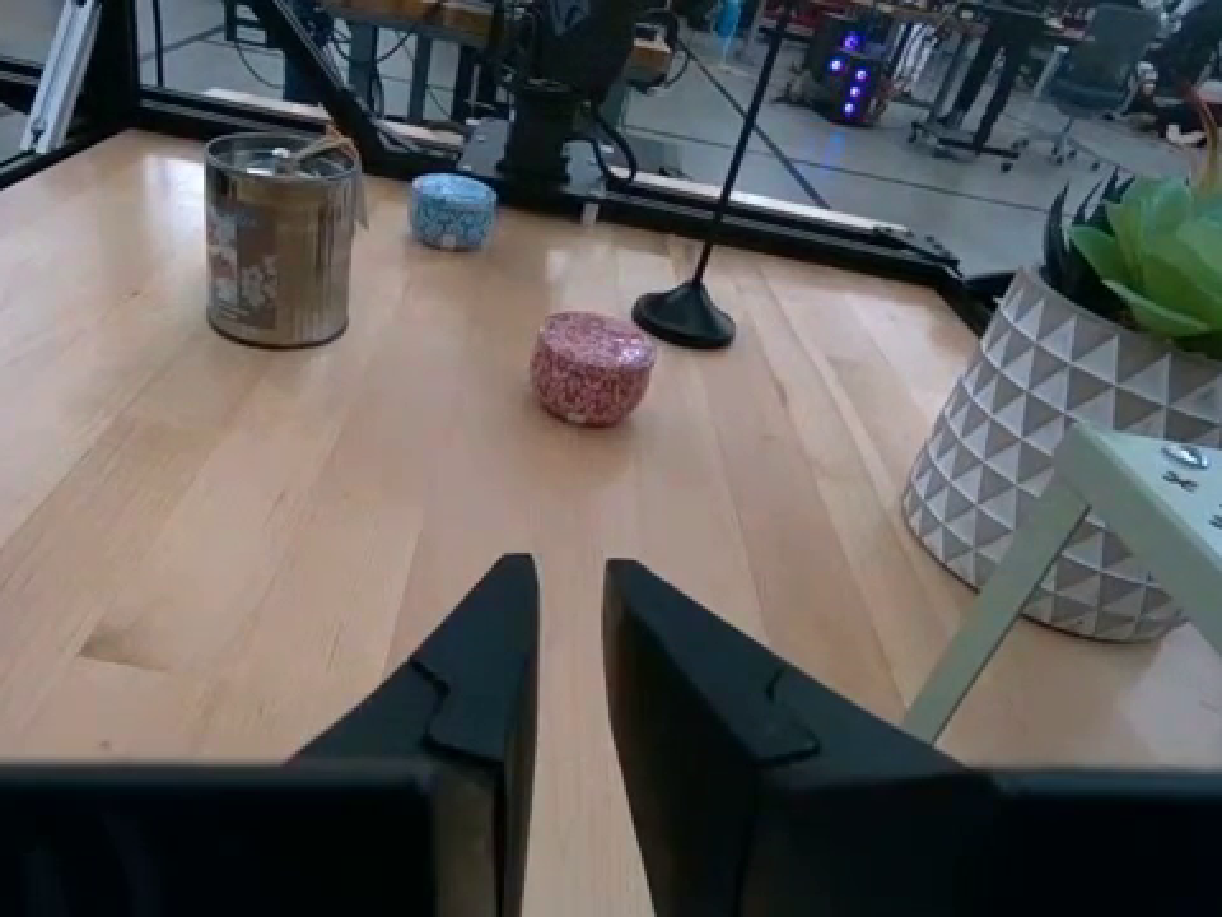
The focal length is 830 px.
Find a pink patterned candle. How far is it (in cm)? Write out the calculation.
Pixel: (596, 352)
Opposite edges: (533, 355), (646, 383)
Size in pixels = √((646 - 533)² + (383 - 355)²) = 116 px
Real size ≈ 5.9 cm
Distance = focal length · real size / size in pixels = 830 · 5.9 / 116 = 42.2 cm
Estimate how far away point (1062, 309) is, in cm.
32.2
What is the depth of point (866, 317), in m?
0.632
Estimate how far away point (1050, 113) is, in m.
4.396
